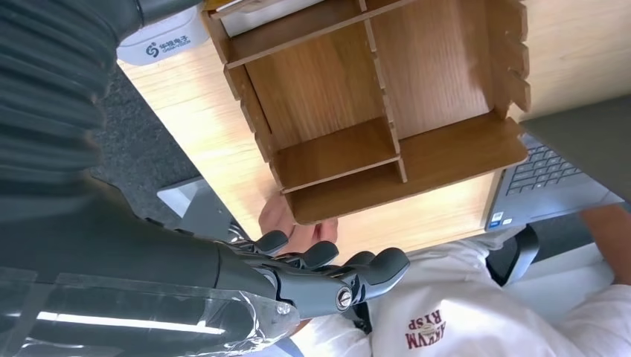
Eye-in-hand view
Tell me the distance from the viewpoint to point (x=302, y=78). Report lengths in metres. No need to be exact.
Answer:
The distance between the lens and point (x=302, y=78) is 0.27 m.
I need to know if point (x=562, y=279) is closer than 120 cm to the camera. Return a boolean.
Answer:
False
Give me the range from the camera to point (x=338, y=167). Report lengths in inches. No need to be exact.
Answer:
Point (x=338, y=167) appears at a camera distance of 10 in.
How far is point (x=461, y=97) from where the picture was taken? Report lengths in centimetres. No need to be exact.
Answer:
Point (x=461, y=97) sits 28 cm from the camera.
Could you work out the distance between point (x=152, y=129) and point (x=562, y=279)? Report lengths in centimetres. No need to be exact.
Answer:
The distance from point (x=152, y=129) to point (x=562, y=279) is 297 cm.
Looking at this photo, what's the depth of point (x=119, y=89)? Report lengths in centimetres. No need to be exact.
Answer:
Point (x=119, y=89) appears at a camera distance of 108 cm.
